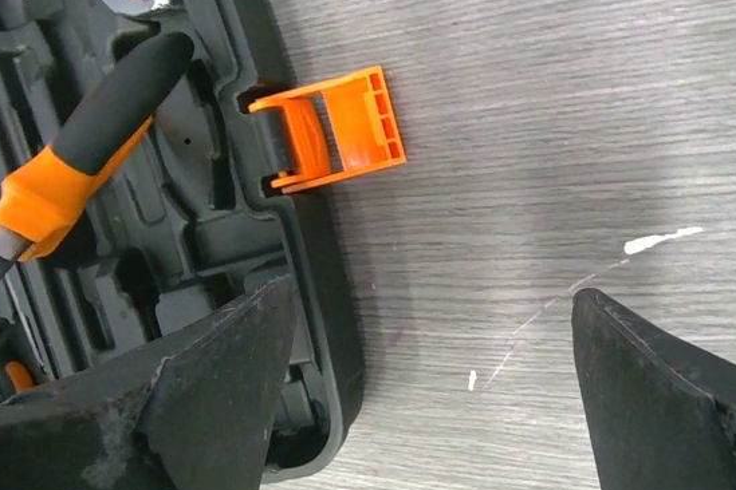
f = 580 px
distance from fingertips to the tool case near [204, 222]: 14.4 centimetres
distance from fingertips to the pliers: 12.0 centimetres
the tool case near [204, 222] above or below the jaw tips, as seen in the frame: above
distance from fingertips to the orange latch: 9.9 centimetres
